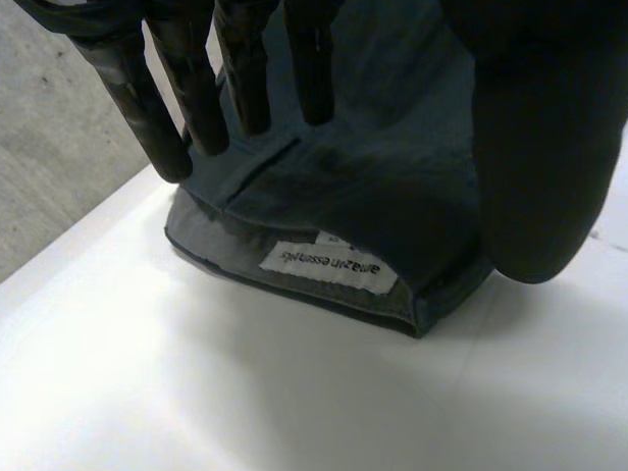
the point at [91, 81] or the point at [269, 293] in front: point at [269, 293]
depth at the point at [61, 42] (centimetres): 50.1
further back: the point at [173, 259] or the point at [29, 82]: point at [29, 82]
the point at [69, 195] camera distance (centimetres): 51.5
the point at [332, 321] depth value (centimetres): 26.2
